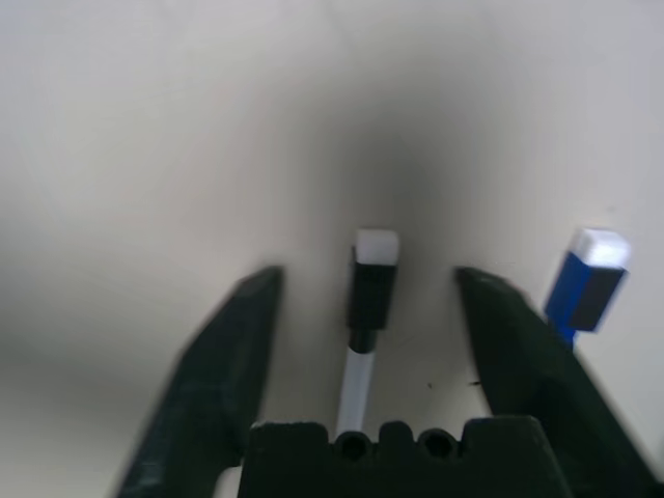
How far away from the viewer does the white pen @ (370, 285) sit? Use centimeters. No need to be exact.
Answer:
12cm
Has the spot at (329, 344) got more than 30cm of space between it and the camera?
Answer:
no
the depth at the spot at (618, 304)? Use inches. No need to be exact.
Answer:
5in
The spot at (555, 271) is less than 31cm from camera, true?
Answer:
yes
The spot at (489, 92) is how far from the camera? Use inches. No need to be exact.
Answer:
4in
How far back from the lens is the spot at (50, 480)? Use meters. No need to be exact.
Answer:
0.18m
